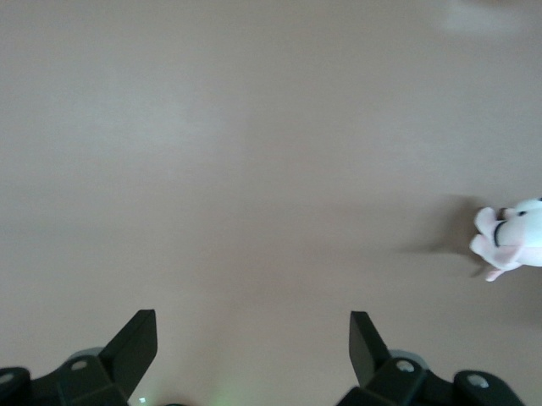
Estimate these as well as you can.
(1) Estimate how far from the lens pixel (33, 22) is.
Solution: around 23.6 inches
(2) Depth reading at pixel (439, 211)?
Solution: around 25.7 inches
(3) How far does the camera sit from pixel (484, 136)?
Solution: around 24.9 inches
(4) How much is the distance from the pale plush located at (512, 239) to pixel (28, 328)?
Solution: around 37.5 inches
